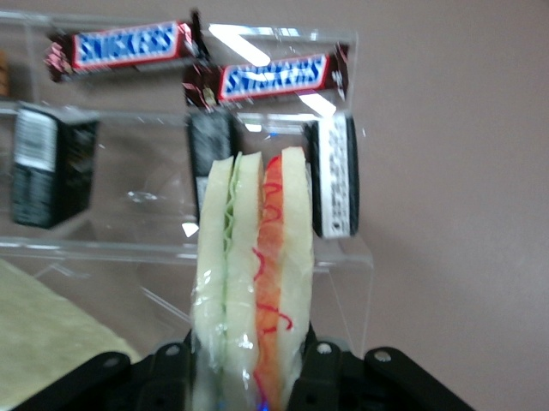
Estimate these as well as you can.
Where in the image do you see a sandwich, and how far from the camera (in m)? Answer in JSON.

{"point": [253, 274], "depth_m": 0.121}

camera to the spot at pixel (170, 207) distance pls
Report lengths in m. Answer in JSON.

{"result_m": 0.345}

